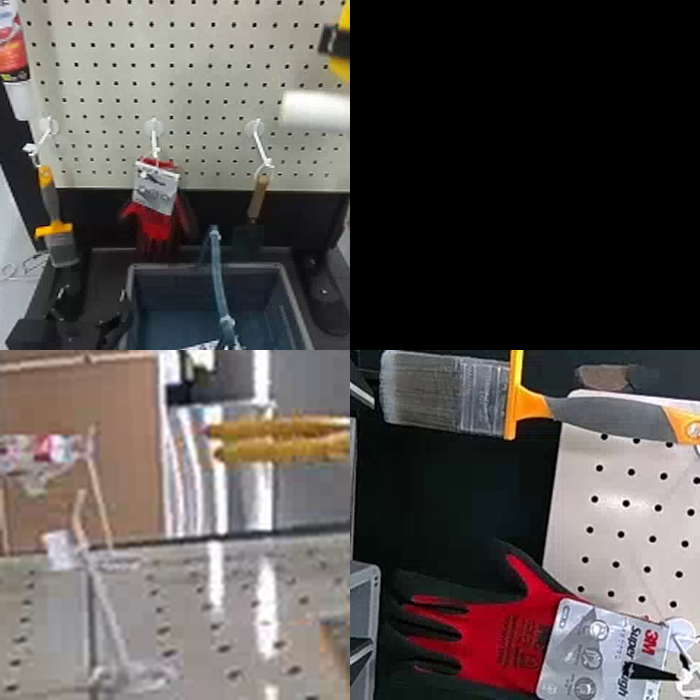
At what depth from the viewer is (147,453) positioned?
138.22 inches

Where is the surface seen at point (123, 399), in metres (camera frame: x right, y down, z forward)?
(-0.246, -0.579, 3.431)

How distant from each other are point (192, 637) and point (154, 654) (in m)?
0.03

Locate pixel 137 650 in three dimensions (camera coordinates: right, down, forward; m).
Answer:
(-0.021, 0.068, 0.398)

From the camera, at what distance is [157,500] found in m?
3.59

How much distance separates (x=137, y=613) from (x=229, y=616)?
0.178 feet

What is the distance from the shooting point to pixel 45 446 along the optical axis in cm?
49.0

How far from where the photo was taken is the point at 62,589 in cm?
48.9

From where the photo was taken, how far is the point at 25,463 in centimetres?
47.9

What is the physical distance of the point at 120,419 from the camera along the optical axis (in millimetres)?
3456

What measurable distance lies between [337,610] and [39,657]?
0.17 meters

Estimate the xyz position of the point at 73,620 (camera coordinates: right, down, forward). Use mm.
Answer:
(-62, 57, 439)

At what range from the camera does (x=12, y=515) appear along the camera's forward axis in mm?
3546

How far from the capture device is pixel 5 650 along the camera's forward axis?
400 millimetres

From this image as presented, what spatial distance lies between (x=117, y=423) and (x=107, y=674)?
314.2 centimetres

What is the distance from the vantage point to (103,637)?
0.42 meters
